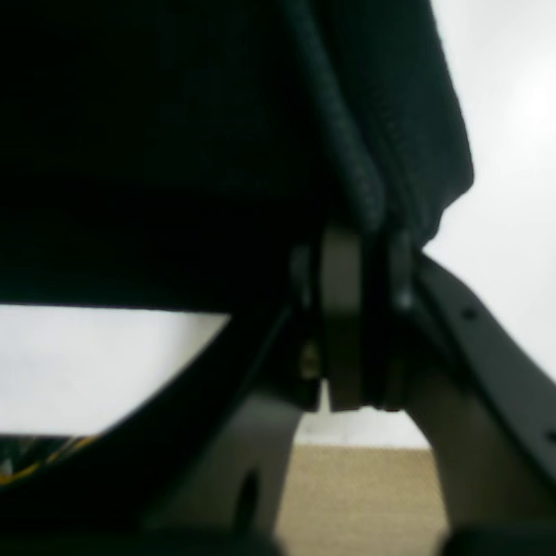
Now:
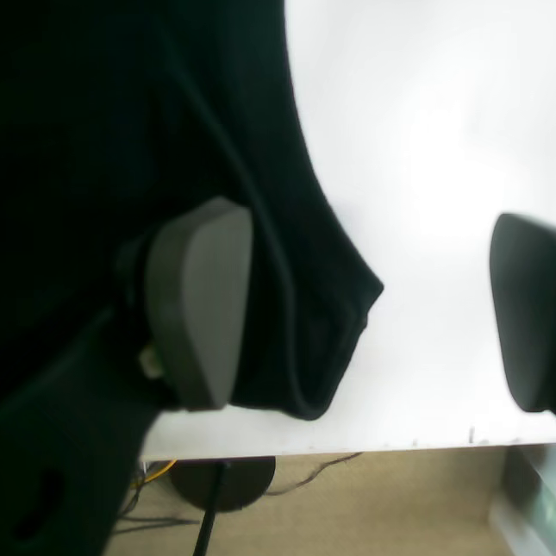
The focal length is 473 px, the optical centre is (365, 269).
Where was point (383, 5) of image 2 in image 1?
out of view
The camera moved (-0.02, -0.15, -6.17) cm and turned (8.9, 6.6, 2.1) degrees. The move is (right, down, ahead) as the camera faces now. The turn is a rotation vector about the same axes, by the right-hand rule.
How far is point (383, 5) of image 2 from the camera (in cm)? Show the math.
Match in image 1: out of view, so can't triangulate
Estimated depth ≈ 19.1 cm
